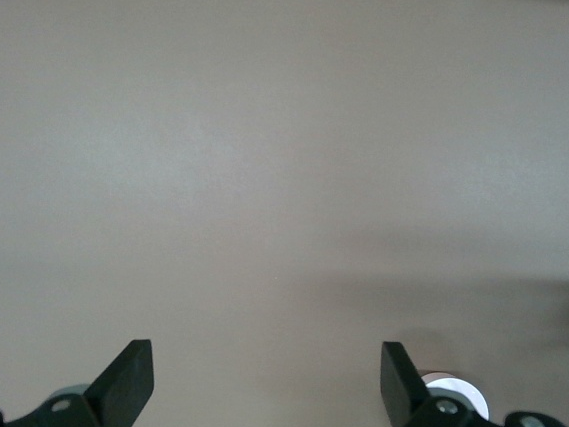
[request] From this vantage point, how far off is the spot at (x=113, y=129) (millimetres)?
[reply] 583 mm
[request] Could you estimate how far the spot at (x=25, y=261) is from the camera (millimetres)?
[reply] 596 mm
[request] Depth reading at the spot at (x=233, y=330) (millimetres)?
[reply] 593 mm
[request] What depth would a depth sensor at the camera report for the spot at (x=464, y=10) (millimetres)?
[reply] 561 mm
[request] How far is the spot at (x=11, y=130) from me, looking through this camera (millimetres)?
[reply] 587 mm
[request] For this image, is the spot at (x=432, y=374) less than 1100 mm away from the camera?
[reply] yes
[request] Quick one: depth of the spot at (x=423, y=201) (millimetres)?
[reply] 576 mm
